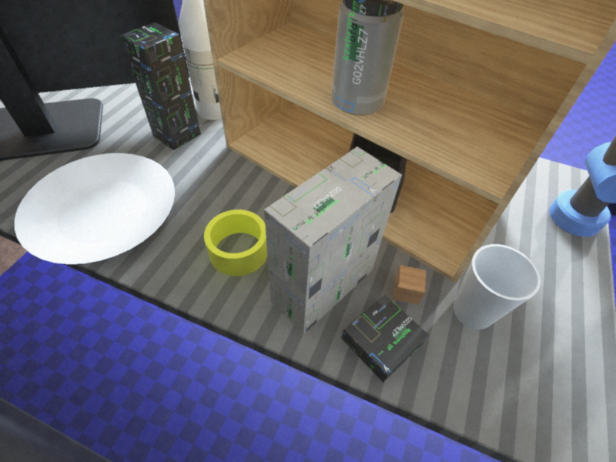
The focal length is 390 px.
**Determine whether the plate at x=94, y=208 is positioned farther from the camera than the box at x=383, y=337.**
yep

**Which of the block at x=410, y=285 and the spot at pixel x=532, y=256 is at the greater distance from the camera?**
It's the spot at pixel x=532, y=256.

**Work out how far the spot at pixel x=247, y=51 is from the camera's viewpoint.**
Depth: 65.4 centimeters.

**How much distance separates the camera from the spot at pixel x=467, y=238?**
Around 64.4 centimeters.

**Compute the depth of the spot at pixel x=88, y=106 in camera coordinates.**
I'd estimate 82.8 centimeters.

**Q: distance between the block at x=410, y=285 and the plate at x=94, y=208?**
Around 53.5 centimeters.

